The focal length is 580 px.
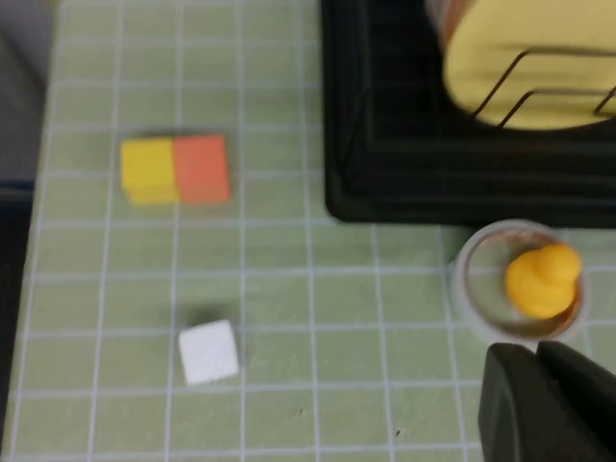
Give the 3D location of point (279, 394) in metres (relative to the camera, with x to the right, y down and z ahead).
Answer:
(-0.017, 0.105, 0.395)

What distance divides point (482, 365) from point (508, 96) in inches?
7.74

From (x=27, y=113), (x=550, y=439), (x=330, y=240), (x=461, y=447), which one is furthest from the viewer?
(x=27, y=113)

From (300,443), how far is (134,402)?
0.114 m

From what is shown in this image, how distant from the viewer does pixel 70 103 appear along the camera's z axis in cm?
47.1

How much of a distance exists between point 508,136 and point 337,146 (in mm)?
136

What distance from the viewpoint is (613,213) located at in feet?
1.433

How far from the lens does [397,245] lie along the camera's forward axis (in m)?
0.438

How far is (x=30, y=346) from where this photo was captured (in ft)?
1.311

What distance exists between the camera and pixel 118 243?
429 millimetres

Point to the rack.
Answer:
(404, 144)

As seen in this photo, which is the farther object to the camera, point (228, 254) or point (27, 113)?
point (27, 113)

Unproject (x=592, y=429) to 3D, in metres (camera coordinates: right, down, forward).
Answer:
(0.043, 0.028, 0.087)

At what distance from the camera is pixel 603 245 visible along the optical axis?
446mm

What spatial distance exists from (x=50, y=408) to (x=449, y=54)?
35.6 centimetres

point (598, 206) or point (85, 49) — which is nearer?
point (598, 206)

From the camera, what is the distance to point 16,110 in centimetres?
75.4

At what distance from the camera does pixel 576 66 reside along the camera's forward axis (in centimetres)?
41.1
